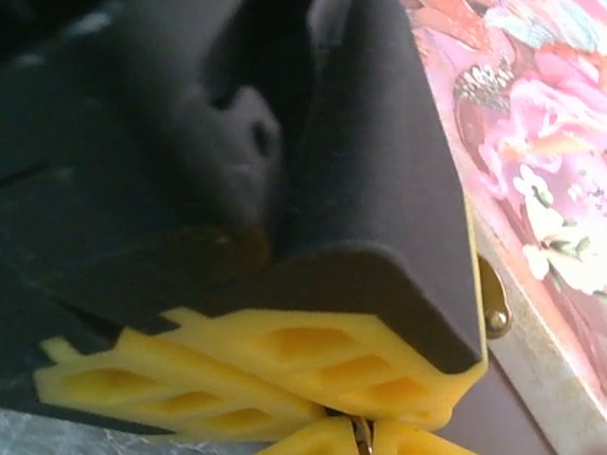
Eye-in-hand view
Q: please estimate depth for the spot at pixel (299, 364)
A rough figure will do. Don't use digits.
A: Six centimetres.
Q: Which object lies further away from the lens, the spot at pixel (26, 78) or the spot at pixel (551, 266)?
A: The spot at pixel (551, 266).
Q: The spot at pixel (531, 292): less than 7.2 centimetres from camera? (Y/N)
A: N.
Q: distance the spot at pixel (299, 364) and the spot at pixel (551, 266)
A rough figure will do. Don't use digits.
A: Nine centimetres.
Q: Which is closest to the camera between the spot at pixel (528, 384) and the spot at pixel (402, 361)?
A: The spot at pixel (402, 361).
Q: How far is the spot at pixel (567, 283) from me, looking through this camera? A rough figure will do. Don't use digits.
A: Thirteen centimetres.
